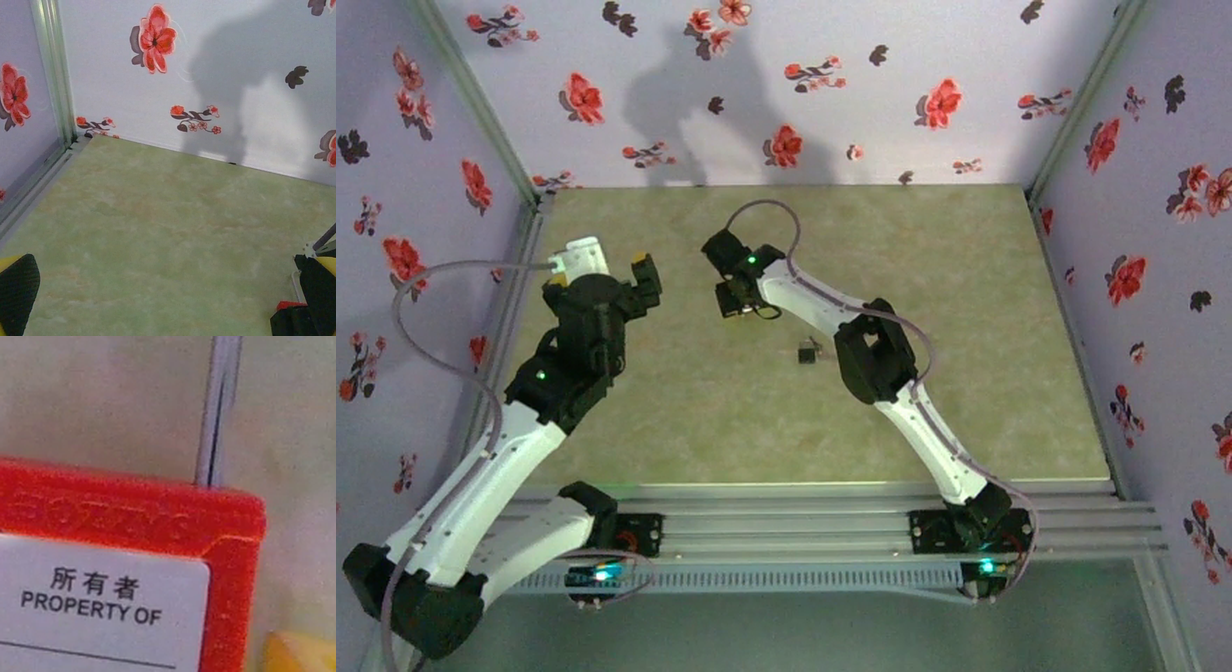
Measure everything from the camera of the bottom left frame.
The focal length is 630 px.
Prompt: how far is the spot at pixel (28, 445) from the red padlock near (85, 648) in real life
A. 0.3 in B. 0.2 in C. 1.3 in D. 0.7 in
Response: C.

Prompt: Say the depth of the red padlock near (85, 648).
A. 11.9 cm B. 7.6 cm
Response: B.

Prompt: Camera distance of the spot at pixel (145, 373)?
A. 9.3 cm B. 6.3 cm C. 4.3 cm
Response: A.

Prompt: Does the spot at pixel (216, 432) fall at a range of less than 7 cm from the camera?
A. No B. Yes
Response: A.

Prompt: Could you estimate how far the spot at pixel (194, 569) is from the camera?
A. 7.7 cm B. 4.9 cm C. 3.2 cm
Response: A.

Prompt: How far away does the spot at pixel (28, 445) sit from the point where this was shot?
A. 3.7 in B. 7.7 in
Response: A.

